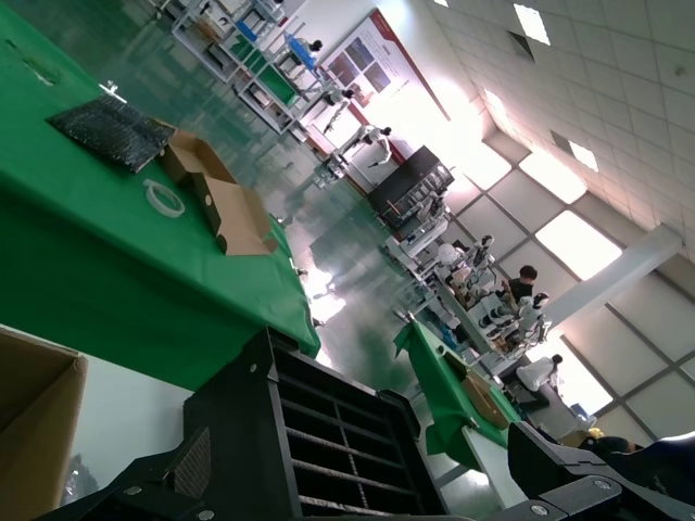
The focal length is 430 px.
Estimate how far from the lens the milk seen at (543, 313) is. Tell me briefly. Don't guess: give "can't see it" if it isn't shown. can't see it
